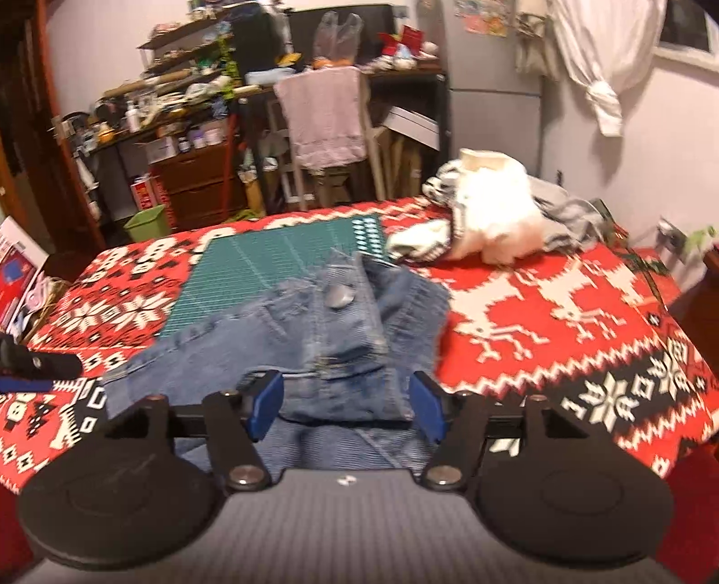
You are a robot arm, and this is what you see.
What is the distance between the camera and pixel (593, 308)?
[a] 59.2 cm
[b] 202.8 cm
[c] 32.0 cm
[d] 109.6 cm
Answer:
[c]
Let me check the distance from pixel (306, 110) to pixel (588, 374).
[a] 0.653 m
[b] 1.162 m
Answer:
[b]
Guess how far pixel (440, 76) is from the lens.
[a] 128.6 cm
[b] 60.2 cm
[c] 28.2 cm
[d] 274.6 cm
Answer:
[a]
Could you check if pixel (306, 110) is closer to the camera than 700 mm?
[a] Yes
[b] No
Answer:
[b]
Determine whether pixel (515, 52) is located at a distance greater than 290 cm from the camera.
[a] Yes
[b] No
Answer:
[b]
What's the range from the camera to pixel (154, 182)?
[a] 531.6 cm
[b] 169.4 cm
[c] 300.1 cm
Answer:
[b]
